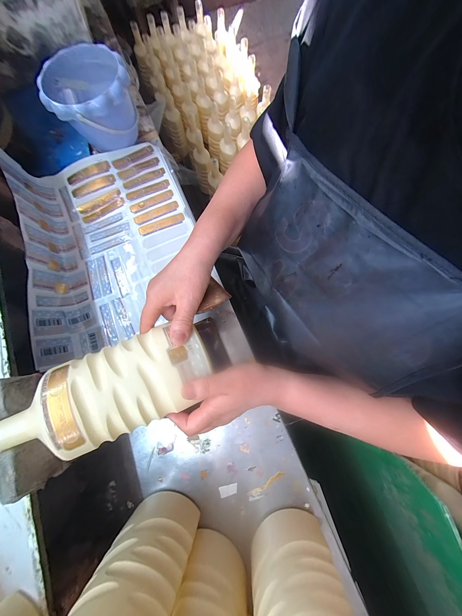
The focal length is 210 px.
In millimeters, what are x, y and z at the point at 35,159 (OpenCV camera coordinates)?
(-420, -320, 456)

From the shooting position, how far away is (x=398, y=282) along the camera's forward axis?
0.168 meters

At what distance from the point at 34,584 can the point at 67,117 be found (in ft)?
2.071

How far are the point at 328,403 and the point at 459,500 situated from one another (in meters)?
0.364

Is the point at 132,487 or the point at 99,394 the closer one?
the point at 99,394

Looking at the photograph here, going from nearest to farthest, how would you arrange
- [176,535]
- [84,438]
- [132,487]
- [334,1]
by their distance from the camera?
[334,1], [84,438], [176,535], [132,487]

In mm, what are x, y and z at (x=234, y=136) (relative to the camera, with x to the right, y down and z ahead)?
(15, -751, 928)

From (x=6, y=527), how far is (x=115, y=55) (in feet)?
2.229

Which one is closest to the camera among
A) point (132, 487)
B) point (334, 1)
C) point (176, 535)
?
point (334, 1)

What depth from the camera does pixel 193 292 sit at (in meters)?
0.245

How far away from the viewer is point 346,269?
189 mm

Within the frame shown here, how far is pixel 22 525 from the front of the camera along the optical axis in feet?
0.719

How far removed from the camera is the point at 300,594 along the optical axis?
0.675 feet

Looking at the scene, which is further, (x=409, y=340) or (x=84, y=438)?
(x=84, y=438)

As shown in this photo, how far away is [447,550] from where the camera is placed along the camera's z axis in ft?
1.017

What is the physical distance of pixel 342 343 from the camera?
0.216m

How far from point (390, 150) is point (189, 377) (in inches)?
10.41

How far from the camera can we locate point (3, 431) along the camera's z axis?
0.681ft

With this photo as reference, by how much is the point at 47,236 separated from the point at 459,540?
31.45 inches

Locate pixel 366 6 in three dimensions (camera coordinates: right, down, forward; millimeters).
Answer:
(83, -186, 131)

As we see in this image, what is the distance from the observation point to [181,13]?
3.410ft

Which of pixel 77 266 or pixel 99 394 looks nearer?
pixel 99 394

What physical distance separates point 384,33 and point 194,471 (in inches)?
19.45
